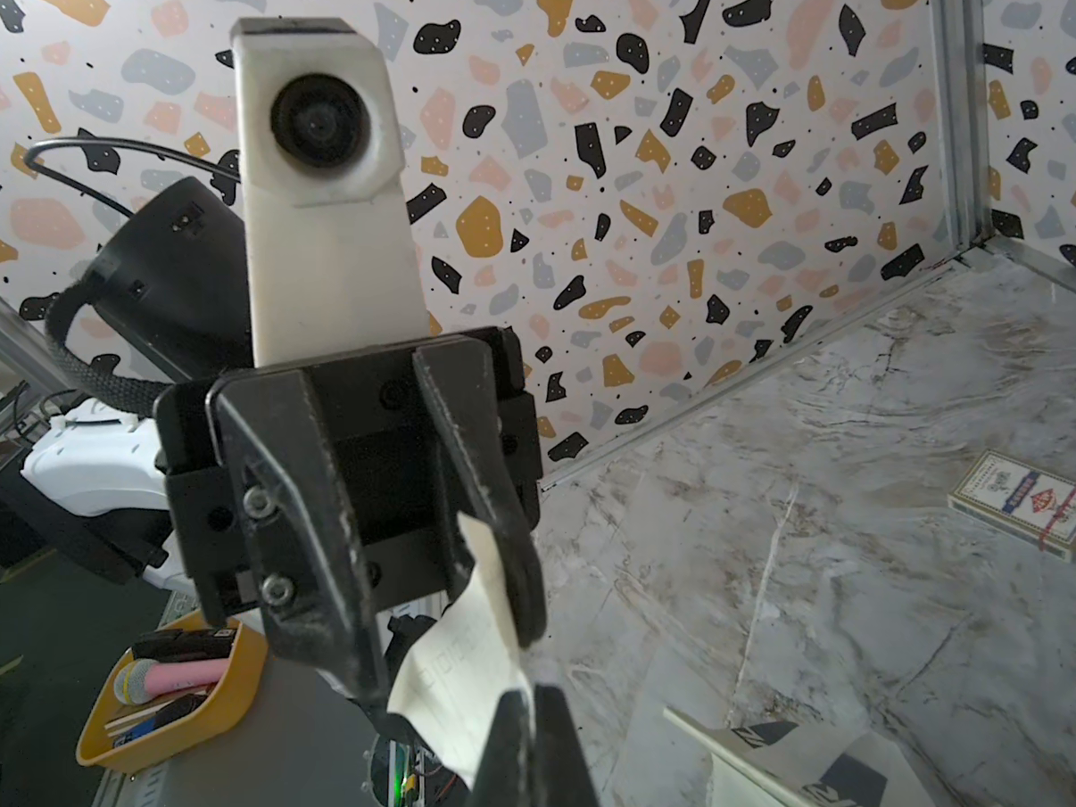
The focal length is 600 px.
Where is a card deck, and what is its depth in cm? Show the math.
Pixel: (1028, 513)
Endpoints: (1013, 535), (1043, 471)
Span in pixels = √((1043 − 1013)² + (535 − 471)²) = 71 px
Actual span ≈ 5.9 cm
Depth = focal length × actual span ÷ span in pixels = 600 × 5.9 ÷ 71 = 49.9 cm
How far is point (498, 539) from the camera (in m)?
0.122
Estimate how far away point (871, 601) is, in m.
0.507
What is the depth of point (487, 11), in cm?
58.3
